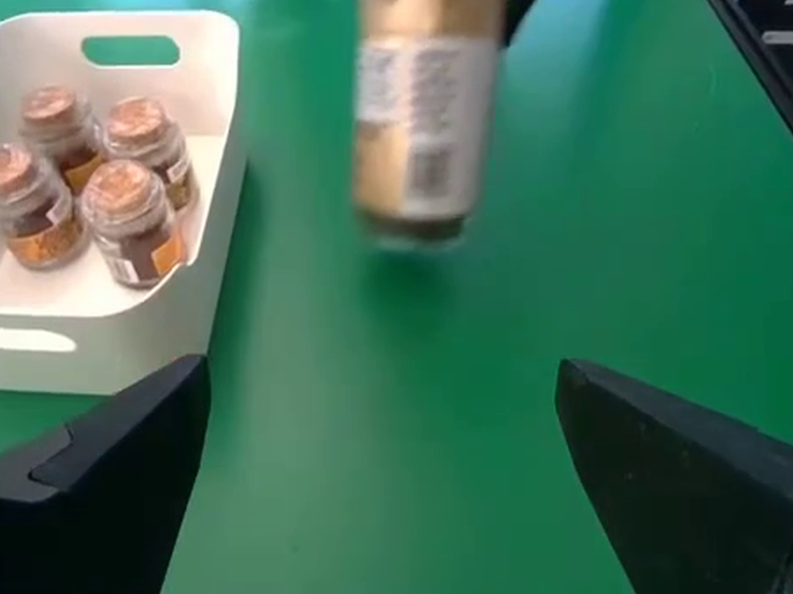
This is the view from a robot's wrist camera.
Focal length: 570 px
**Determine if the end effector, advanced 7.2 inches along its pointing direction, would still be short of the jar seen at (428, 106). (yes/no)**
No

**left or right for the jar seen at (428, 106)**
Right, as far as I can tell.

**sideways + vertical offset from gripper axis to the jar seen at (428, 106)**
Go 1.3 inches to the right and 1.8 inches up.

